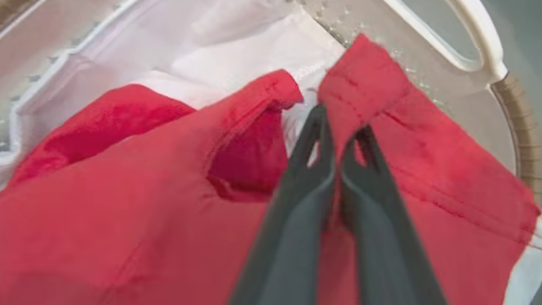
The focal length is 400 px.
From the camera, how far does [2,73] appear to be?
177 mm

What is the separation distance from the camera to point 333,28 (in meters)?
0.24

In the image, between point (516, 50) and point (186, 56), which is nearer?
point (186, 56)

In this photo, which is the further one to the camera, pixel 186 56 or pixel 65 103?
pixel 186 56

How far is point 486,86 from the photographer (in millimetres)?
181

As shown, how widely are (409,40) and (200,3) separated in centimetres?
12.2

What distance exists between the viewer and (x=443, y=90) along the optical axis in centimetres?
20.6

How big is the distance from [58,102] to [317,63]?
0.15m

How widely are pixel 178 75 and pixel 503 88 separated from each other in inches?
7.57

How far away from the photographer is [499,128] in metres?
0.19

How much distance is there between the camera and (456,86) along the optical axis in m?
0.20

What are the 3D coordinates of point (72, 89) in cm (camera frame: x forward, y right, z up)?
(21.5, -10.1, 3.3)

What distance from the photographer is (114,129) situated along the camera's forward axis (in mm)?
212

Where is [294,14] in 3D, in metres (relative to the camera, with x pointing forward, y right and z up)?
(0.254, 0.016, 0.092)

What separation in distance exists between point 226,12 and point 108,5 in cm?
6.8

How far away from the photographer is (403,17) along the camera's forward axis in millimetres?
186

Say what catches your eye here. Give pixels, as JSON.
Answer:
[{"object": "red garment", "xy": [129, 237]}]
